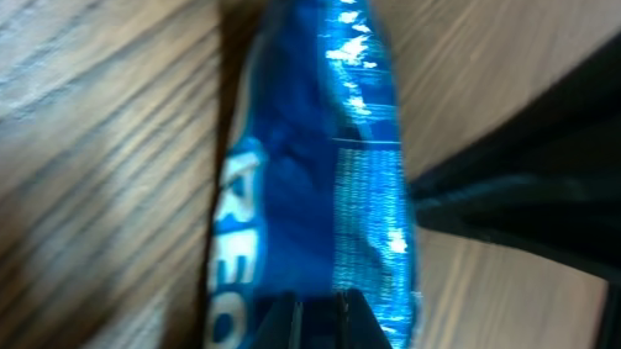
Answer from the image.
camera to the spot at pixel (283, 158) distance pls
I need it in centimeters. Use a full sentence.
Along the camera's viewing axis, the spot at pixel (283, 158) is 9.9 cm out.

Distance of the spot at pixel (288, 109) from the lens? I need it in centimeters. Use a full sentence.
From the look of it, the spot at pixel (288, 109) is 9.6 cm from the camera.

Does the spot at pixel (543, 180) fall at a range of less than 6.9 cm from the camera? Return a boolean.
false

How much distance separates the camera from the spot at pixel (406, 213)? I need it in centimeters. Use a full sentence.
From the lens, the spot at pixel (406, 213) is about 9.8 cm away.

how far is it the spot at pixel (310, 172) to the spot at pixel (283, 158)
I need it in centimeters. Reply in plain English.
Straight-line distance, the spot at pixel (310, 172) to the spot at pixel (283, 158): 0.8 cm.

